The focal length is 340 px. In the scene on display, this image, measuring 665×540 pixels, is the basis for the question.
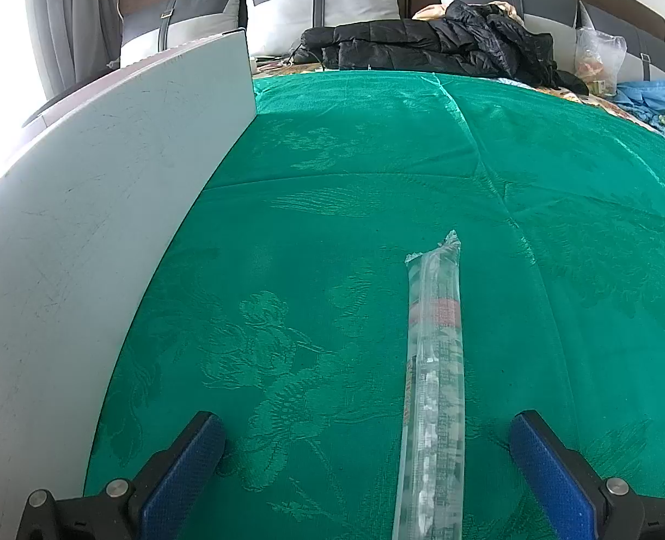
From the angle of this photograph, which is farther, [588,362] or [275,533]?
[588,362]

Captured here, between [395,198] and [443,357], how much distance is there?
118 mm

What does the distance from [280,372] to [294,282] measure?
1.79 inches

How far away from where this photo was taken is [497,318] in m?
0.130

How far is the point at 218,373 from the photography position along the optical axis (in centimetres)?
12.4

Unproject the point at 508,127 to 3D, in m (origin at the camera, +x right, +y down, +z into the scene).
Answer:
(0.168, -0.149, 0.279)

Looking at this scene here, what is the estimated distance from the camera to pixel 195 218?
20.0 centimetres

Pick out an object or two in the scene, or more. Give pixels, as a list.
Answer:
- long clear tube packet (434, 413)
- pale grey board (61, 250)

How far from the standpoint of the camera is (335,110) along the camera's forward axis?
0.311m

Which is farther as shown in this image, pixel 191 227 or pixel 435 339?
pixel 191 227

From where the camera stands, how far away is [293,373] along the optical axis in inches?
4.80

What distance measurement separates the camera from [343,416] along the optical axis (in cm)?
10.8

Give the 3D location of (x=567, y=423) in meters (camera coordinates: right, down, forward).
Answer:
(0.088, 0.055, 0.093)

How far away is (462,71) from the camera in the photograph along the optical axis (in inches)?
28.40

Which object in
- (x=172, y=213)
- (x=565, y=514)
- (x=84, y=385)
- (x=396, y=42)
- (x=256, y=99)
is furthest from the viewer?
(x=396, y=42)

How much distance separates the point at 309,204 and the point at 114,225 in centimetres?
10.9

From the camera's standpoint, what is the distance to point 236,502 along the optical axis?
0.089 m

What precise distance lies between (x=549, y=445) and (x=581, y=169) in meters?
0.263
